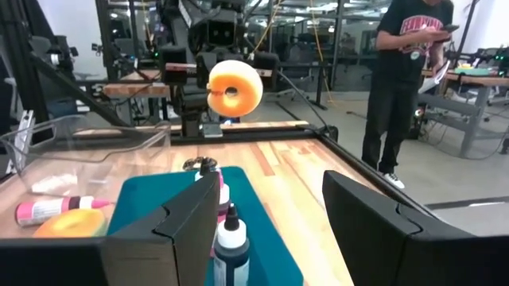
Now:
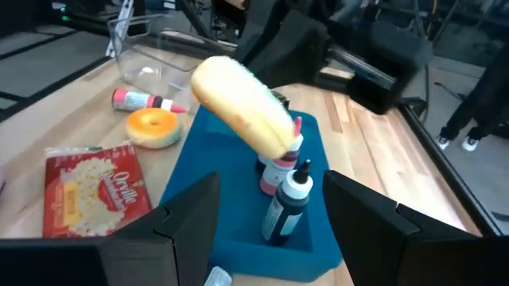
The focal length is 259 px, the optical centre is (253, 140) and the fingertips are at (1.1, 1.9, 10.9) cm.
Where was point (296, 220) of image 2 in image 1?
[246, 272]
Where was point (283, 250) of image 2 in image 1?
out of view
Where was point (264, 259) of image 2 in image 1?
out of view
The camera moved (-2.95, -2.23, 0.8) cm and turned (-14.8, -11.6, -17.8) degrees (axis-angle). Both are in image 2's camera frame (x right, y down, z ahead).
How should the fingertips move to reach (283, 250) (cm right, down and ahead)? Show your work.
In image 1: out of view, so can't triangulate
Estimated depth ≈ 22.3 cm
Right of the camera = (x − centre x) × depth ÷ focal length = (283 − 253) × 22.3 ÷ 259 = 2.6 cm
Down from the camera = (y − centre y) × depth ÷ focal length = (250 − 140) × 22.3 ÷ 259 = 9.5 cm
From the fingertips = (right, down, depth) − fingertips = (2.6, 9.5, 22.3) − (1.1, 1.9, 10.9) = (1.5, 7.6, 11.4) cm
Would closing now pinch that exact spot? no
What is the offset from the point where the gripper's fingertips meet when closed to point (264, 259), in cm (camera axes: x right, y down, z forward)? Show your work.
In image 1: out of view, so can't triangulate
Estimated depth ≈ 23.4 cm
Right of the camera = (x − centre x) × depth ÷ focal length = (264 − 253) × 23.4 ÷ 259 = 1.0 cm
Down from the camera = (y − centre y) × depth ÷ focal length = (259 − 140) × 23.4 ÷ 259 = 10.8 cm
From the fingertips = (right, down, depth) − fingertips = (1.0, 10.8, 23.4) − (1.1, 1.9, 10.9) = (-0.1, 8.9, 12.5) cm
Would closing now pinch that exact spot? no
